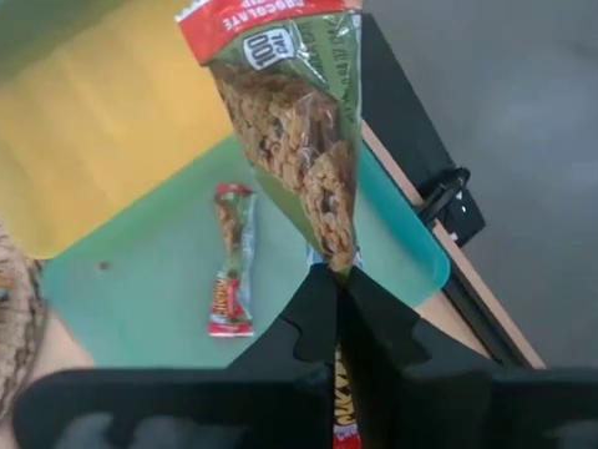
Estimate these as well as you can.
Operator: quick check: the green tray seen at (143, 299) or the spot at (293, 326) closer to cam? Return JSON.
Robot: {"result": "spot at (293, 326)"}
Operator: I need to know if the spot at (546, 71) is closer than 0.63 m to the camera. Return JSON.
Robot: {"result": false}
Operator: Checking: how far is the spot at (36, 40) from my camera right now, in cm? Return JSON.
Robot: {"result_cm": 33.9}
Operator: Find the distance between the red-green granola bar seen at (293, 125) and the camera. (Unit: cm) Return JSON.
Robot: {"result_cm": 9.6}
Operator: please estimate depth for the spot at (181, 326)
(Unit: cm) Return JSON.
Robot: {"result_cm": 35.3}
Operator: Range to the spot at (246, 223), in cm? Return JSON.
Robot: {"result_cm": 34.6}
